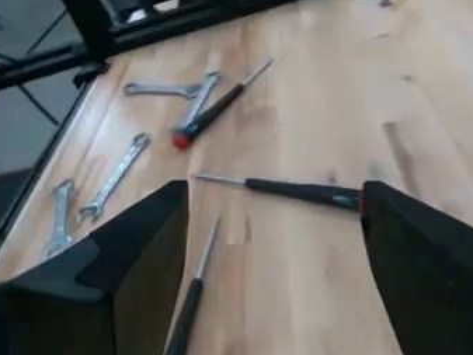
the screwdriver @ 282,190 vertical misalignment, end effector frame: Down 0.121 m
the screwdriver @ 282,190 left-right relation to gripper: Right
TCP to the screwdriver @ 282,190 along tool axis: 0.215 m
